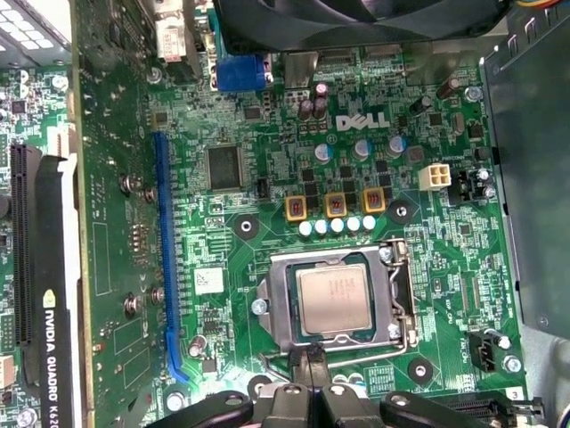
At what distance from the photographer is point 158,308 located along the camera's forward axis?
14.2 cm

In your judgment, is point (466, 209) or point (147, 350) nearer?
point (147, 350)

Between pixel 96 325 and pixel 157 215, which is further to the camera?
pixel 157 215

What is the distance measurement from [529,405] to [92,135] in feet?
0.661

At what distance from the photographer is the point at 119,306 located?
110mm

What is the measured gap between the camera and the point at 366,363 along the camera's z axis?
16.3 centimetres

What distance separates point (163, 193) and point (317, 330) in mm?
93

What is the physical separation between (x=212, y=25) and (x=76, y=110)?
0.079m

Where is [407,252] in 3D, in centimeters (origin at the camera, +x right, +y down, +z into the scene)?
(5.7, 1.6, 16.5)

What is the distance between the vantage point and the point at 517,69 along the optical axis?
163mm

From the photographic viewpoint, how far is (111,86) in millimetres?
118

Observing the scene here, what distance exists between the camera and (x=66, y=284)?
0.094m

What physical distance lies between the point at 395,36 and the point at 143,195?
0.111 m

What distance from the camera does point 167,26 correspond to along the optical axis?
0.149 meters

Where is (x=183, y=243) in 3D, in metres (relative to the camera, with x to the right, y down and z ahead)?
(-0.048, 0.012, 0.166)

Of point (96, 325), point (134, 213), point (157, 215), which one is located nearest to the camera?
point (96, 325)

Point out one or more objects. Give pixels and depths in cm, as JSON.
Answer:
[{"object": "black graphics card", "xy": [49, 312], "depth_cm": 9.4}, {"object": "cpu", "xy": [334, 299], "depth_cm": 16.0}, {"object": "motherboard", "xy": [268, 215], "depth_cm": 16.9}]

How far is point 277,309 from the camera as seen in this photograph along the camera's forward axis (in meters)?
0.162
